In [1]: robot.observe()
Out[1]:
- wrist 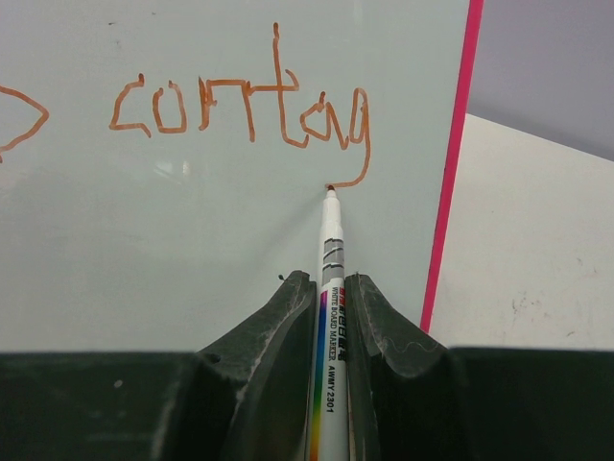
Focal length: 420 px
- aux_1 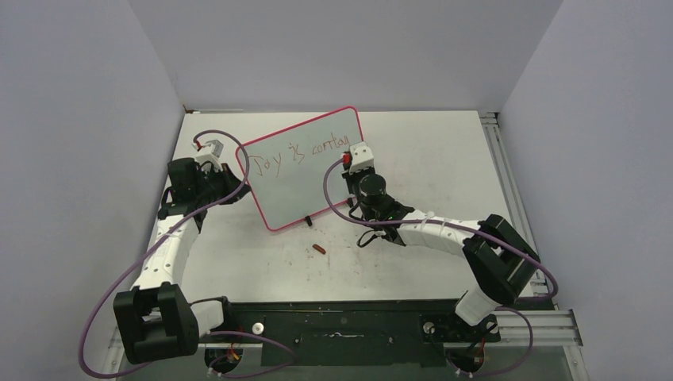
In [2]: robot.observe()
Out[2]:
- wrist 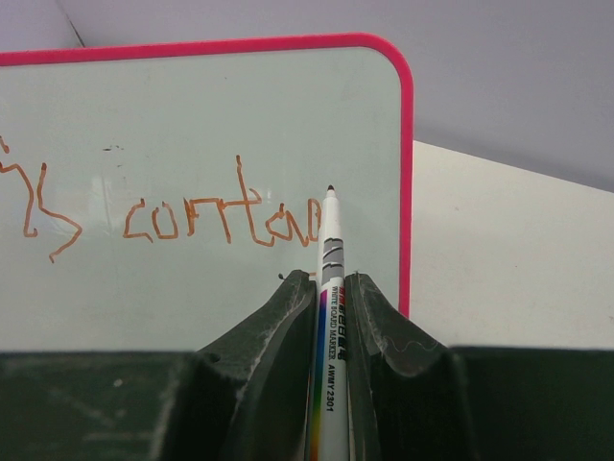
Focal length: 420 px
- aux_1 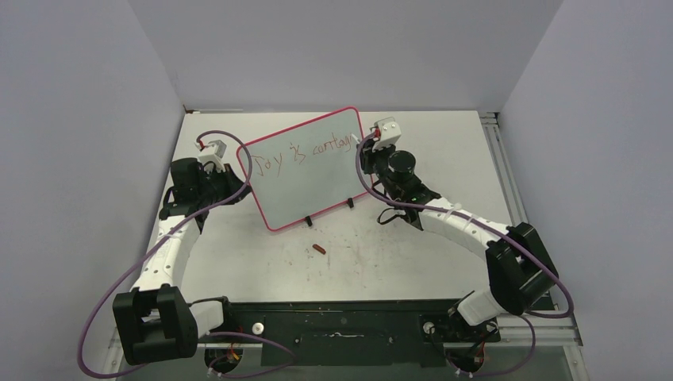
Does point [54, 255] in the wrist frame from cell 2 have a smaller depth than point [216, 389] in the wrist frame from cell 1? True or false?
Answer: False.
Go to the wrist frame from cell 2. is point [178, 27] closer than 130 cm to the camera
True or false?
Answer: True.
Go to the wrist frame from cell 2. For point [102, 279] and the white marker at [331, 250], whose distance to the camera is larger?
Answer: point [102, 279]
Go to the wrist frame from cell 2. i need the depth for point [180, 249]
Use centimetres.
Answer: 24.1
